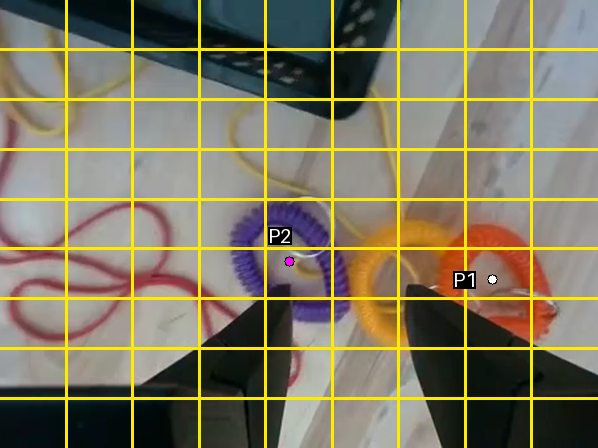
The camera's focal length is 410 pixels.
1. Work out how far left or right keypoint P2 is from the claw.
1.9 cm left
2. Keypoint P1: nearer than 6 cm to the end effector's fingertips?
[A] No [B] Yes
A
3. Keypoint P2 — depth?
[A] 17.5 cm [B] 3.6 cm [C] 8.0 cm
A
